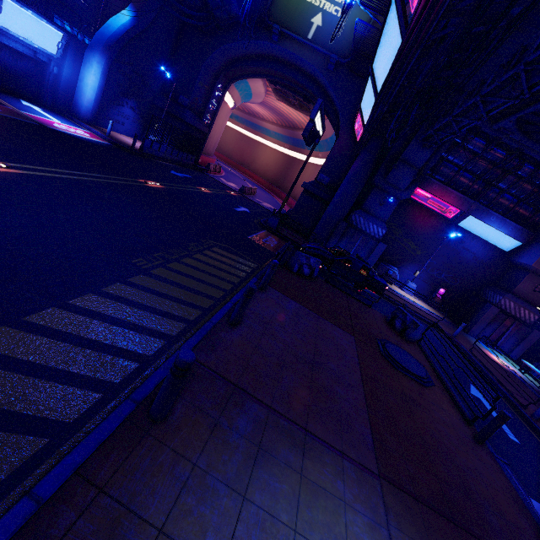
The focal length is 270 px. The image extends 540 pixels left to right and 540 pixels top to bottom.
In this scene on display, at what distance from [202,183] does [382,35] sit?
16.1 m

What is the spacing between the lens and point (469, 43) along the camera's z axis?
12.3m

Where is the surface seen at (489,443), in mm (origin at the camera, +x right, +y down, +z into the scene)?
(6334, 4997, 7781)

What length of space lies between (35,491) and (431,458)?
21.5 ft

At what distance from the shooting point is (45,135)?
500 inches

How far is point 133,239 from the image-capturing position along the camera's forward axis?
797cm

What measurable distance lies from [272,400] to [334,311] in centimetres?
618

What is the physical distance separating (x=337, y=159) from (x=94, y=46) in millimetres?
18750

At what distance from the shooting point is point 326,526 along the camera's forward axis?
11.1 feet

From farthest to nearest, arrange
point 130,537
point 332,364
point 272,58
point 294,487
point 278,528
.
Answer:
point 272,58, point 332,364, point 294,487, point 278,528, point 130,537

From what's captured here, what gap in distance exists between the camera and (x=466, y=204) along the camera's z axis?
21234 mm

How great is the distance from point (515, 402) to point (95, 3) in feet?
127

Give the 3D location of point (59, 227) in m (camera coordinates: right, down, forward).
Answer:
(-5.15, -1.04, 6.61)

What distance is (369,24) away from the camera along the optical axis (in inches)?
585

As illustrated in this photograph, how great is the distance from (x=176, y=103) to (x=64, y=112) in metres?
8.97

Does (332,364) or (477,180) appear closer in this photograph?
(332,364)

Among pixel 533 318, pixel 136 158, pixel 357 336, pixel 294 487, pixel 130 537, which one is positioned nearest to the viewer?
pixel 130 537

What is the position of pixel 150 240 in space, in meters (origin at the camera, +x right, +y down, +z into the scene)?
(-3.72, -0.91, 8.42)

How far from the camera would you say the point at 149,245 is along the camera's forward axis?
26.6ft

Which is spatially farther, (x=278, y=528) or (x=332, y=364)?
(x=332, y=364)

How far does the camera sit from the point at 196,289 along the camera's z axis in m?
7.21

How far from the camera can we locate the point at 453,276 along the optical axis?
23.7m

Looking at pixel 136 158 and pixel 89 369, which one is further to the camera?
pixel 136 158
